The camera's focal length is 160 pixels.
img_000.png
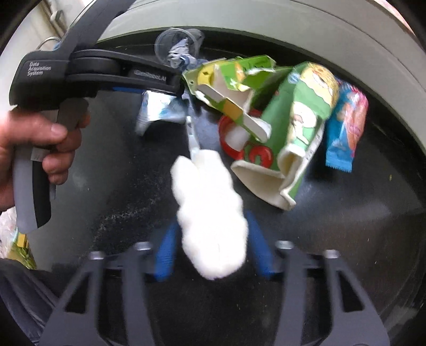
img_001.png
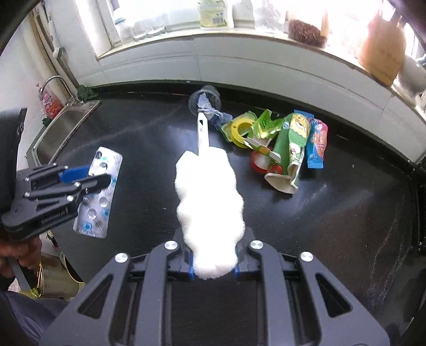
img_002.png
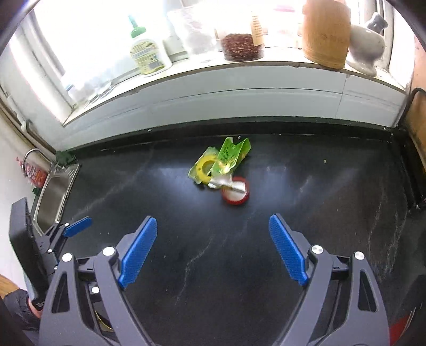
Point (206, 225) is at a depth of 11.4 in.
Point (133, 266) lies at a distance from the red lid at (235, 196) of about 9.2 in.
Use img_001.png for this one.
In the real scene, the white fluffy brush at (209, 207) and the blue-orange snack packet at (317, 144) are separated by 9.8 in, point to point.
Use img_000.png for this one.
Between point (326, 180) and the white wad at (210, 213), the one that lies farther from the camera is point (326, 180).
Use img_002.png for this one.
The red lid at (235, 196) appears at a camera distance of 11.3 in.
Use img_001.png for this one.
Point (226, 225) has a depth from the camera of 3.1 in.
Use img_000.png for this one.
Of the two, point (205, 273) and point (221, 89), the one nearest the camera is point (205, 273).
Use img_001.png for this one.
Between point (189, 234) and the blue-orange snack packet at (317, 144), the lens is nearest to point (189, 234).
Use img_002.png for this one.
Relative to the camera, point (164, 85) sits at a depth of 11.6 in.
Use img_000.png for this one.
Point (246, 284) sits 4.1 in from the camera.
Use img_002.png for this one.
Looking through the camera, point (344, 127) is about 11.2 in away.
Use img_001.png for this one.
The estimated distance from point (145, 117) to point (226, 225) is 15.6 in.
